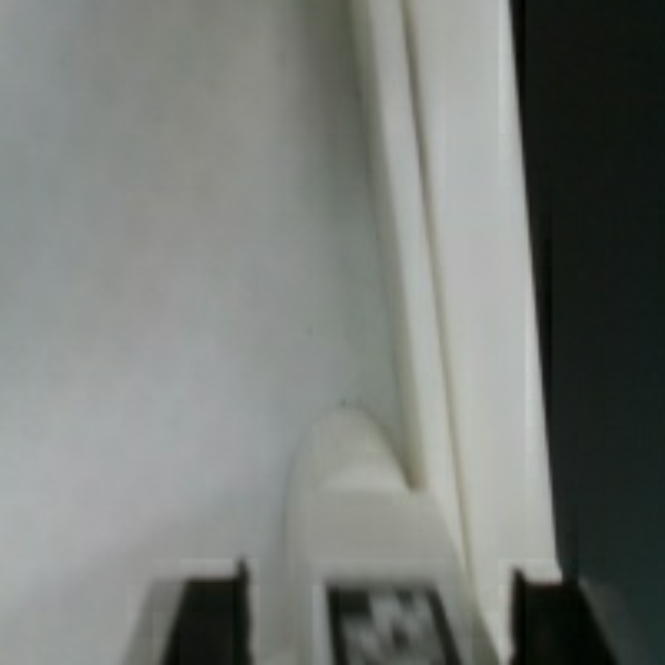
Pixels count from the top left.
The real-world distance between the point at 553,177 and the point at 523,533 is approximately 57 mm.
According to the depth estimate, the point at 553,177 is 145 mm from the camera.
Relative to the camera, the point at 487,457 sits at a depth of 124 mm.
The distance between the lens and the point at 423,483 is 126 mm.
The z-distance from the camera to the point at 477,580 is 128 mm.
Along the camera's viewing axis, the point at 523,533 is 127 mm out.
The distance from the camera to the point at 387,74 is 111 mm.
